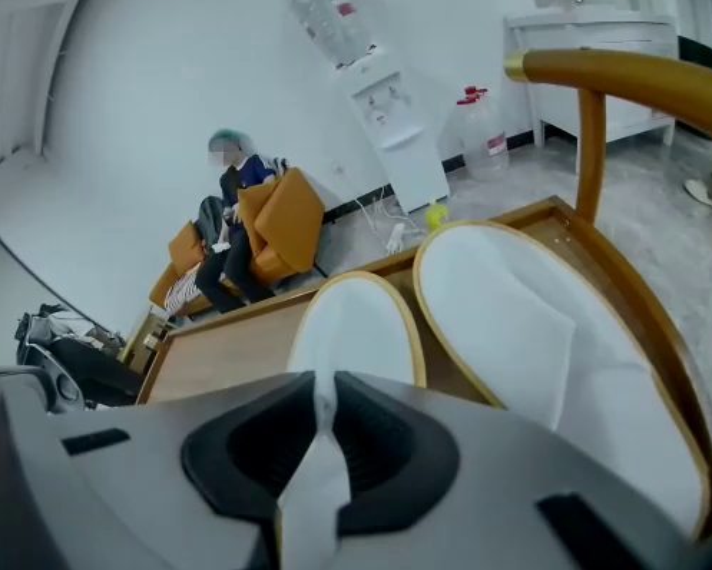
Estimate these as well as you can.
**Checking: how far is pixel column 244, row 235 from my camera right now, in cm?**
Approx. 113.2 cm

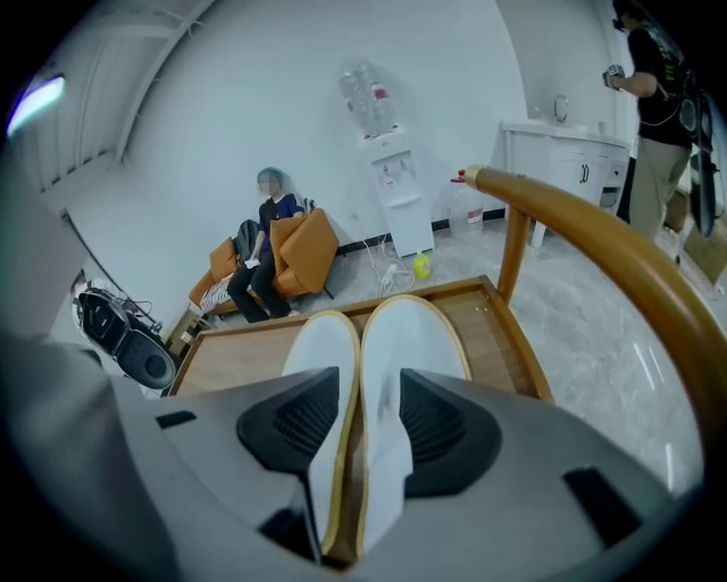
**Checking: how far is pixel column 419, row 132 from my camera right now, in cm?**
Approx. 89.1 cm

